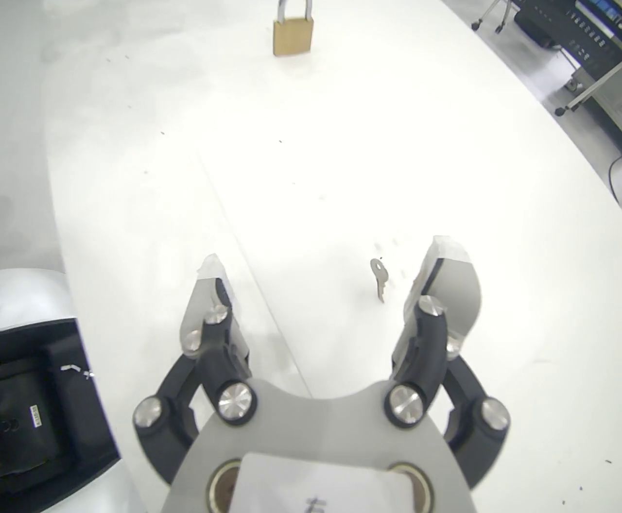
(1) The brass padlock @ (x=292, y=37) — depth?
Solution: It's about 24.5 cm away.
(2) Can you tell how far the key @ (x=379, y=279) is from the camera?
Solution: Depth: 18.3 cm.
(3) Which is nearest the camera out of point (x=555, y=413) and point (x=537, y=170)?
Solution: Point (x=555, y=413) sits closer.
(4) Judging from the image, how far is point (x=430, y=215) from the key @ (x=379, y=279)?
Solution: Roughly 8.3 cm.
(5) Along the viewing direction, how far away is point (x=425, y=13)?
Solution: Depth: 36.0 cm.
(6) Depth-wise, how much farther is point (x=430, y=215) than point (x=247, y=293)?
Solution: 4.7 cm behind.
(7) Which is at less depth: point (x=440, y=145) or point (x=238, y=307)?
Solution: Point (x=238, y=307) is the nearer one.
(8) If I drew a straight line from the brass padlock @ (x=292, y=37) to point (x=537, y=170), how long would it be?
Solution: approx 32.2 cm
